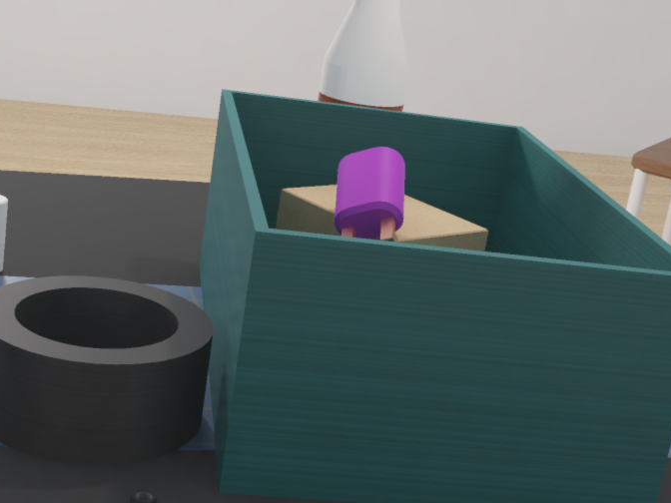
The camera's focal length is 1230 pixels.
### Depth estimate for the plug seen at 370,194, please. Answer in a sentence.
The plug seen at 370,194 is at a depth of 64.0 cm.

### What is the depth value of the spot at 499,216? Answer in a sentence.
The spot at 499,216 sits 82.6 cm from the camera.

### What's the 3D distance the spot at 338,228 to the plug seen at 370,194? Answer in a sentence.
Taking depth into account, the spot at 338,228 and the plug seen at 370,194 are 2.5 cm apart.

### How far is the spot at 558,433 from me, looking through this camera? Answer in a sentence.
In this image, the depth of the spot at 558,433 is roughly 54.8 cm.

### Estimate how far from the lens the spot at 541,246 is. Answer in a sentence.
Seen from the camera, the spot at 541,246 lies at a depth of 73.8 cm.

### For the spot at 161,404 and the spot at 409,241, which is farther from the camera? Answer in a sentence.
Of the two, the spot at 161,404 and the spot at 409,241, the farther is the spot at 409,241.

